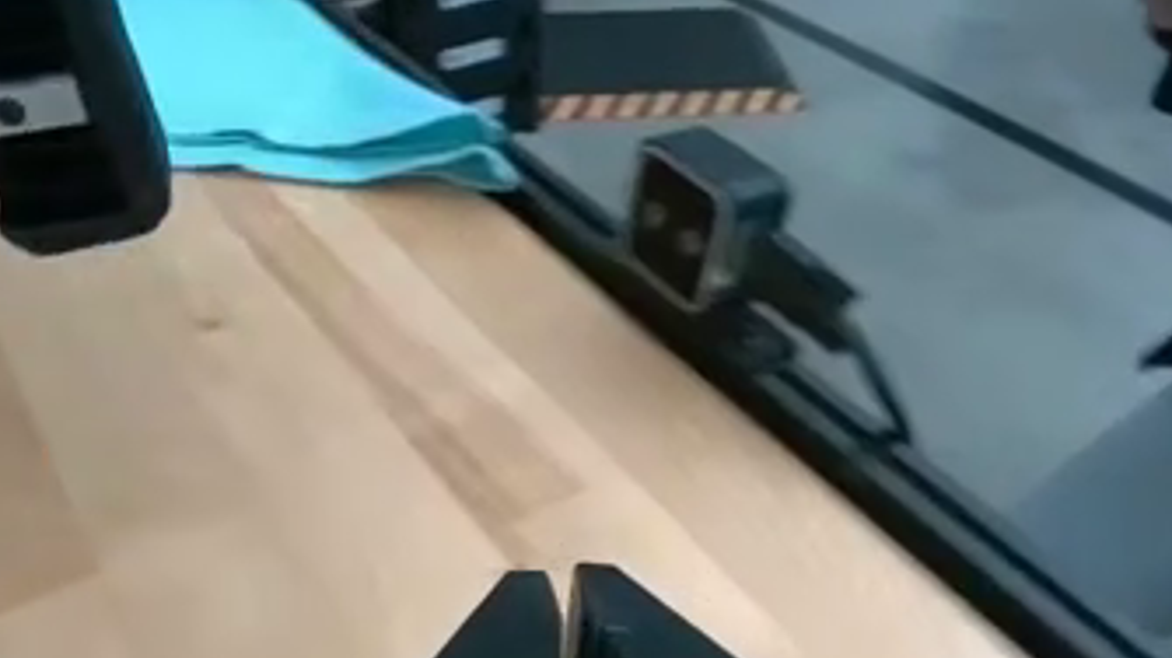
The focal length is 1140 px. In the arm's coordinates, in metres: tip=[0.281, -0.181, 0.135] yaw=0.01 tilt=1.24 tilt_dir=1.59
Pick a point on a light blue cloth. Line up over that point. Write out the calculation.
Light blue cloth: pixel (281, 103)
Going straight down, the gripper lands: below the image
Offset right in the image ~ -0.089 m
Offset up in the image ~ 0.387 m
Image right, in the arm's axes = (cos(yaw), sin(yaw)) = (cos(0.01), sin(0.01)) = (1.000, 0.010)
Image up, in the arm's axes = (-sin(yaw), cos(yaw)) = (-0.010, 1.000)
Move = offset right * image right + offset up * image up = -0.089 * (1.000, 0.010) + 0.387 * (-0.010, 1.000) = (-0.093, 0.386) m
New position = tip + move = (0.281, -0.181) + (-0.093, 0.386) = (0.188, 0.205) m
Length of the move = sqrt((-0.093)**2 + 0.386**2) = 0.397 m
Lined up before the move (within 0.02 m)? 0.397 >= 0.02, so no
